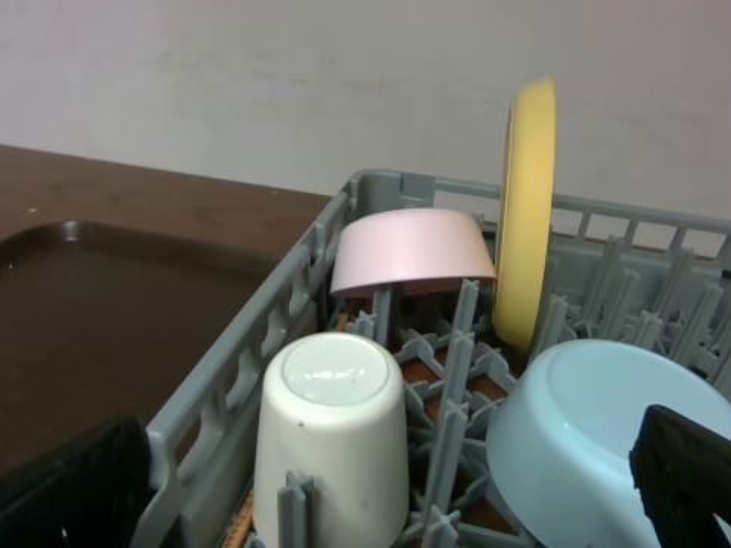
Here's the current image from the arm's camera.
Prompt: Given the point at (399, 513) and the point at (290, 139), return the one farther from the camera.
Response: the point at (290, 139)

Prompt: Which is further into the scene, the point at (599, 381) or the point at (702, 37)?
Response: the point at (702, 37)

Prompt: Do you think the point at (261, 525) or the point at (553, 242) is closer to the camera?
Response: the point at (261, 525)

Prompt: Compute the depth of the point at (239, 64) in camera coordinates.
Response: approximately 58.4 cm

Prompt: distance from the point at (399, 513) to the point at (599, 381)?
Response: approximately 11.1 cm

